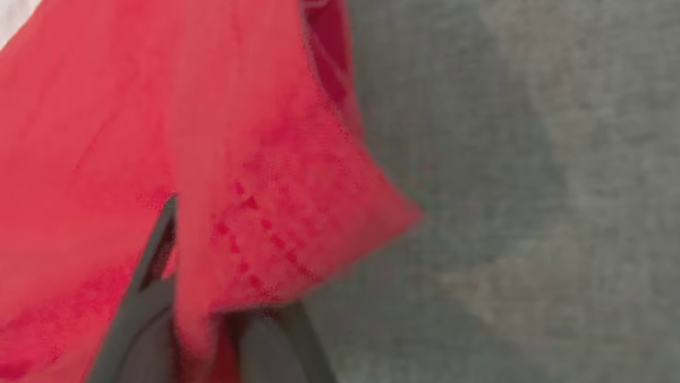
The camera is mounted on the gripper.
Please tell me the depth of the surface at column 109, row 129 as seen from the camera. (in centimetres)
14.4 centimetres.

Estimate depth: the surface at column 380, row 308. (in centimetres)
11.3 centimetres.

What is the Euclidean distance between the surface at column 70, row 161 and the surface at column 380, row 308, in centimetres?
10.0 centimetres.

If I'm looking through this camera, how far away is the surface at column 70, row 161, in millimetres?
154 millimetres.

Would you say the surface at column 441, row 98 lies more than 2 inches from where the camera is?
Yes.

